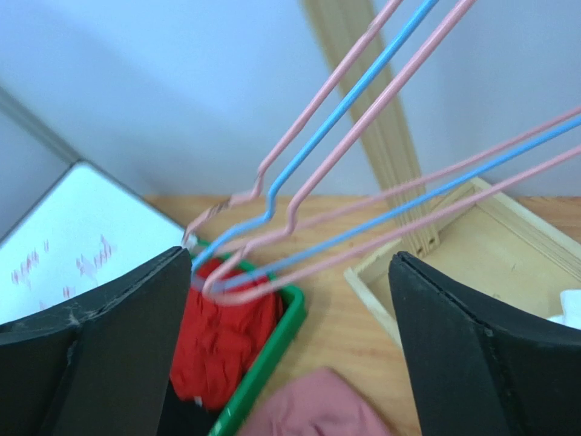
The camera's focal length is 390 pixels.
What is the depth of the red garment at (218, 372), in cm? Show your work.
Actual size ≈ 14.6 cm
Edges: (210, 410), (234, 306)
Size in pixels = √((234 - 210)² + (410 - 306)²) = 107 px
Depth = focal length × actual size / size in pixels = 390 × 14.6 / 107 = 53.2 cm
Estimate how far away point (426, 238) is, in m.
0.541
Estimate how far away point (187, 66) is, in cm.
54.8
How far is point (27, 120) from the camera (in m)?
0.784
